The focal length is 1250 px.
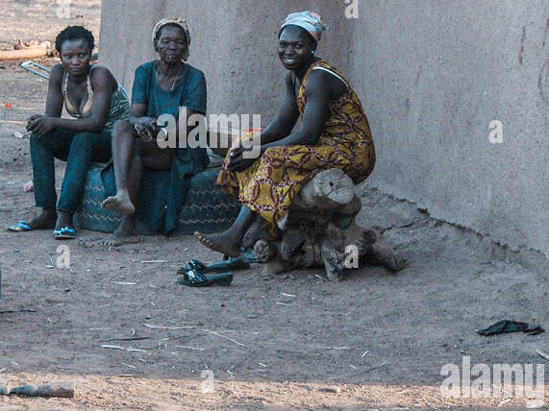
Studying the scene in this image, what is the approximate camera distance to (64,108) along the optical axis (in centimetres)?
808

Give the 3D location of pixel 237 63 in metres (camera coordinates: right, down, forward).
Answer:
(-0.25, -0.96, 8.41)

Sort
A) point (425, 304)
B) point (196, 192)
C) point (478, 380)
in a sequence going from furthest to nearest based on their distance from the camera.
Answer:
1. point (196, 192)
2. point (425, 304)
3. point (478, 380)

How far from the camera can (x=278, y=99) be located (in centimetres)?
844

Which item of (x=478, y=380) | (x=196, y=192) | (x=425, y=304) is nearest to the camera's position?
(x=478, y=380)

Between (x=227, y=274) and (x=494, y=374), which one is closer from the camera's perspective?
(x=494, y=374)

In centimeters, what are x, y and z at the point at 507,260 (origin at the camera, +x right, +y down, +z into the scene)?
(121, 29, 660)

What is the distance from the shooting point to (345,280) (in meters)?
7.03

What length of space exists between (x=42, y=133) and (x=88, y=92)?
417 mm

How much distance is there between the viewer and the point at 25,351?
5.48m

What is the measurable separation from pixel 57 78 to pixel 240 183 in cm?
153

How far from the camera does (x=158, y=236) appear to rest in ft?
25.8

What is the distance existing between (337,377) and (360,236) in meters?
1.79

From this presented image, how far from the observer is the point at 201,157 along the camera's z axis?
792 centimetres

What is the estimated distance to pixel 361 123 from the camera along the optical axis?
7066mm

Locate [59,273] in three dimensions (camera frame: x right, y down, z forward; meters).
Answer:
(-1.21, 0.38, 6.95)

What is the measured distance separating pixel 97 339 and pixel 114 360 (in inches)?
13.1

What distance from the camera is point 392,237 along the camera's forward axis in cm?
751

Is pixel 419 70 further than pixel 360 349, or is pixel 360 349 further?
pixel 419 70

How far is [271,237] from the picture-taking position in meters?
7.12

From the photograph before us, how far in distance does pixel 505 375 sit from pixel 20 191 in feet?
15.3

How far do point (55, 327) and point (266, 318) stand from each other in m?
1.09

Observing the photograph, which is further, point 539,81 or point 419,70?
point 419,70
